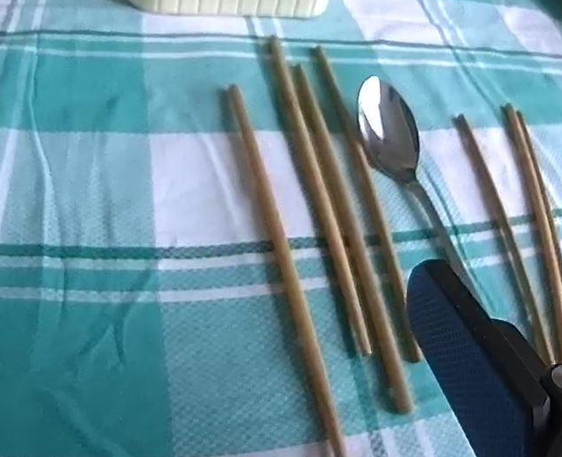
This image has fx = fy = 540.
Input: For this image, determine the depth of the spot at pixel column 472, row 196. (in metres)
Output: 0.317 m
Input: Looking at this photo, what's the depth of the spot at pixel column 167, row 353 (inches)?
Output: 8.5 in
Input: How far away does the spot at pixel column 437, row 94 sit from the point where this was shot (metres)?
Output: 0.374 m
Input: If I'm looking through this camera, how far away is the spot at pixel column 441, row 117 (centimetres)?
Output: 35.7 cm
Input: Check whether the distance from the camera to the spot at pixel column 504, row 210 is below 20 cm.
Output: no
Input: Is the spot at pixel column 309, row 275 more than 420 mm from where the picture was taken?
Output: no
